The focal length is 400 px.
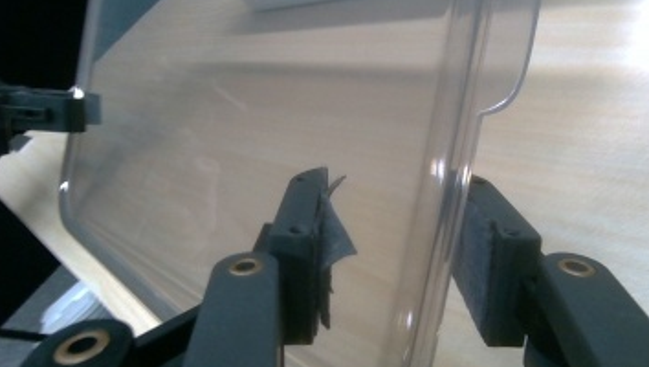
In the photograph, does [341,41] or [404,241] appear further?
[341,41]

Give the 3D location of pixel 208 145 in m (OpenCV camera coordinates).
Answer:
(-0.075, -0.025, 0.263)

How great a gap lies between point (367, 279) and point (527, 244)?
8.7 cm

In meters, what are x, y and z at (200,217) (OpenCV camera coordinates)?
(-0.069, 0.019, 0.228)

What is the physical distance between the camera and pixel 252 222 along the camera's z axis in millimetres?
204

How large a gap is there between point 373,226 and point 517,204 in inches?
2.25

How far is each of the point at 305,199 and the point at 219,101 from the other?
0.717ft

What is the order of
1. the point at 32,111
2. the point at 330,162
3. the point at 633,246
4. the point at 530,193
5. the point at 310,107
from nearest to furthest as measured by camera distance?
1. the point at 633,246
2. the point at 530,193
3. the point at 330,162
4. the point at 310,107
5. the point at 32,111

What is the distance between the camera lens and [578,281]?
0.204ft

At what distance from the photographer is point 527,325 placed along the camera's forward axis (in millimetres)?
68

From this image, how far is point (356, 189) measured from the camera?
182mm

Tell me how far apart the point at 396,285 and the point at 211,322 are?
91 mm

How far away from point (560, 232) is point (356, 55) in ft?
0.511

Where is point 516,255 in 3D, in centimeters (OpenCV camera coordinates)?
(3.4, 1.3, 6.9)

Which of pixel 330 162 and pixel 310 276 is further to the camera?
pixel 330 162

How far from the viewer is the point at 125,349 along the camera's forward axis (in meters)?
0.057

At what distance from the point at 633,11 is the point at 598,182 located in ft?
0.301

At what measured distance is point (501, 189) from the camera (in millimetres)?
151

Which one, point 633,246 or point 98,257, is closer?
point 633,246

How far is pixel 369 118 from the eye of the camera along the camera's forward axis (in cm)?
20.4

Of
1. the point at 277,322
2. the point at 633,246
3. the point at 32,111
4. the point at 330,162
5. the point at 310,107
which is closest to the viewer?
the point at 277,322

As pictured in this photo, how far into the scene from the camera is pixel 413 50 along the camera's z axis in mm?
217

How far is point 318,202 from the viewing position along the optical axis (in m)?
0.086
